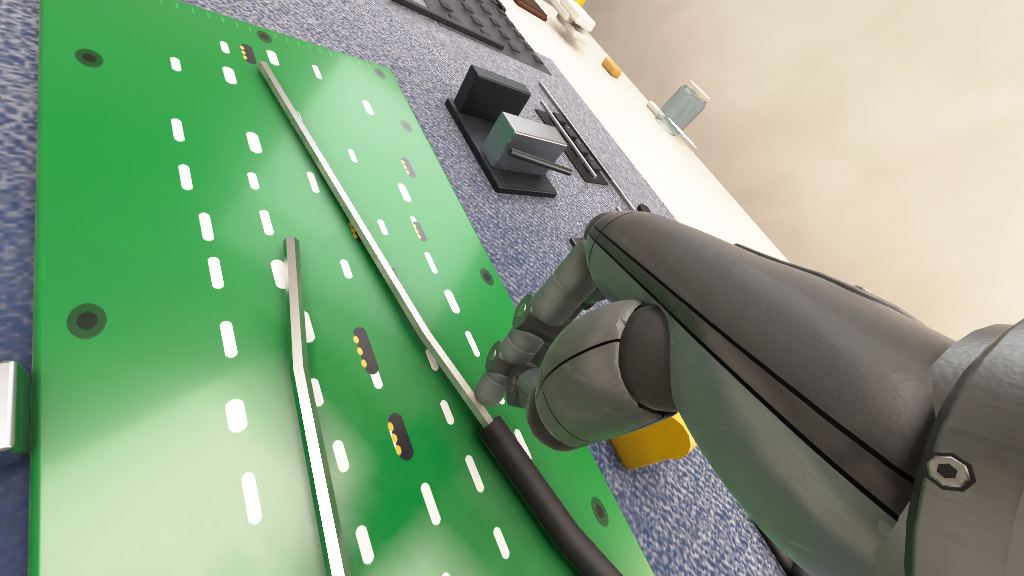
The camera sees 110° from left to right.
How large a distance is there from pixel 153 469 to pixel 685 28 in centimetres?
230.3

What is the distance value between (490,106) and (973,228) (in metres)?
1.681

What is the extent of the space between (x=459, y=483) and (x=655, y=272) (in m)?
0.210

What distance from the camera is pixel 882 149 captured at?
131.2 cm

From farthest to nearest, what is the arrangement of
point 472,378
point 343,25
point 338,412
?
point 343,25
point 472,378
point 338,412

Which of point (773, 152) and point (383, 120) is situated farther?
point (773, 152)

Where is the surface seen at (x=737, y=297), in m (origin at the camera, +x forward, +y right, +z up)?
(0.070, 0.044, -0.002)

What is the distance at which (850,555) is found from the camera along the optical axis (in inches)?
1.94

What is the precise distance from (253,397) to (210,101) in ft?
0.860

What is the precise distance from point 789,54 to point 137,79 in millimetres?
2023

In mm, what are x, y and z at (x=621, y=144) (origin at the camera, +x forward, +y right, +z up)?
(943, 287, 376)

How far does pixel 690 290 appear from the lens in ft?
0.261

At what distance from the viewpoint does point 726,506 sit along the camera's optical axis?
0.375 metres

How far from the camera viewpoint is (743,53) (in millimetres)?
1586

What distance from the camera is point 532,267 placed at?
426mm

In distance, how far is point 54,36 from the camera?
0.854 ft

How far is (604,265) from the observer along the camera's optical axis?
11.6 cm

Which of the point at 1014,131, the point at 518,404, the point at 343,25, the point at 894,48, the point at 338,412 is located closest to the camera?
the point at 518,404

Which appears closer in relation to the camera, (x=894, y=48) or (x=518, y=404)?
(x=518, y=404)

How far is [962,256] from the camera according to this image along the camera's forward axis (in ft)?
3.953

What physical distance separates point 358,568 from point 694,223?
0.940m

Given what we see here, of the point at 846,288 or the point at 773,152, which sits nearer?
the point at 846,288

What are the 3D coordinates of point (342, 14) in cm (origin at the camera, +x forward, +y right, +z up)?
(52.2, -24.6, 39.7)
